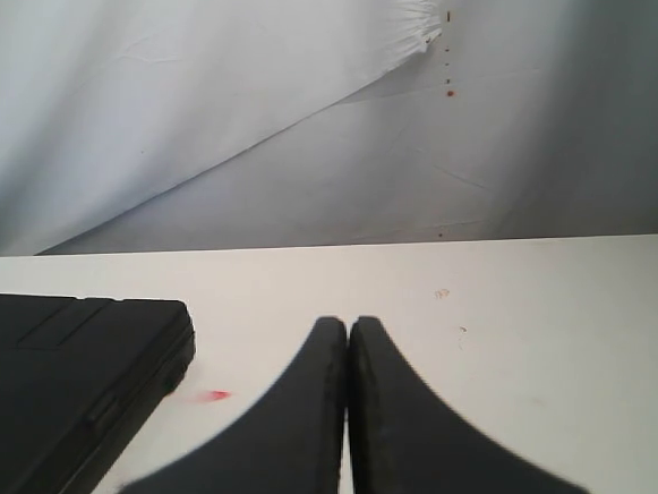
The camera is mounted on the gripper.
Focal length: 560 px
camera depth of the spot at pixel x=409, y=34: 80.9cm
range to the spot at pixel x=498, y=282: 59.5cm
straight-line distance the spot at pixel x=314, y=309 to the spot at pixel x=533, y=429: 24.1cm
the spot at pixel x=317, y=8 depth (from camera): 80.0cm
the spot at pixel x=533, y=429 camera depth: 40.9cm
